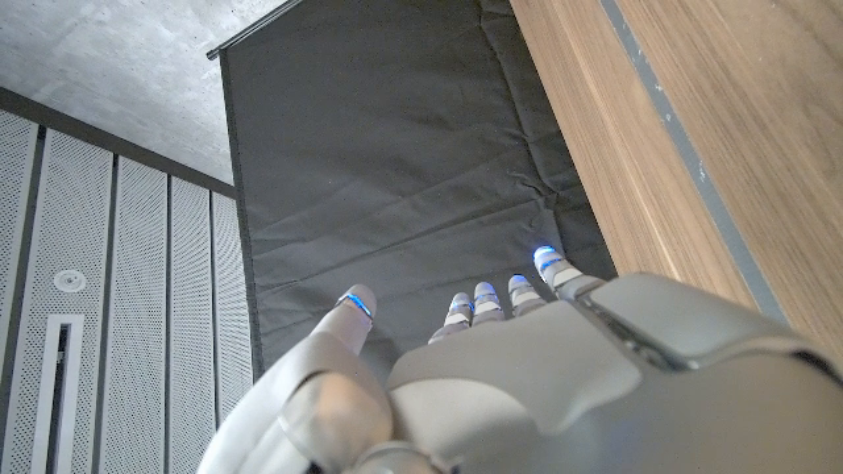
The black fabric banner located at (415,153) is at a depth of 65 cm.
